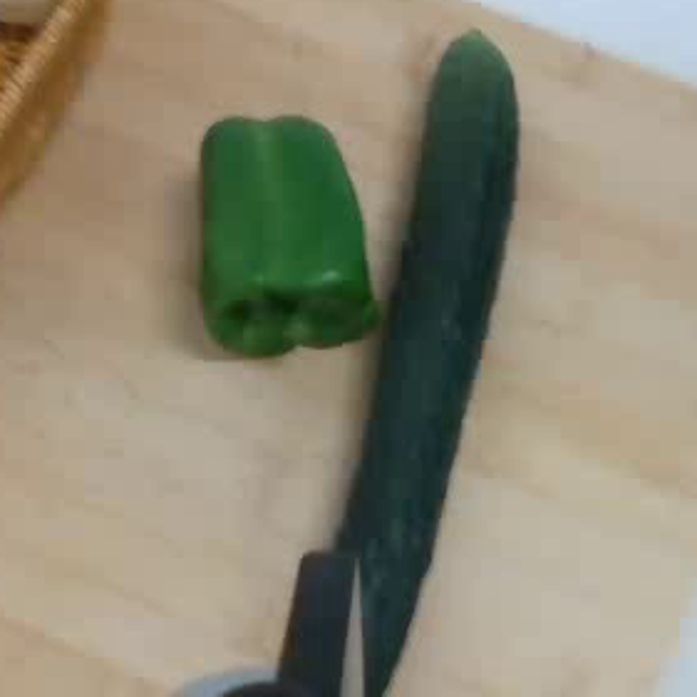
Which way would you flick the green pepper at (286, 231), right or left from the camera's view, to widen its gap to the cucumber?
left
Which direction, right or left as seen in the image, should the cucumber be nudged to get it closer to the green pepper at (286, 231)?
left
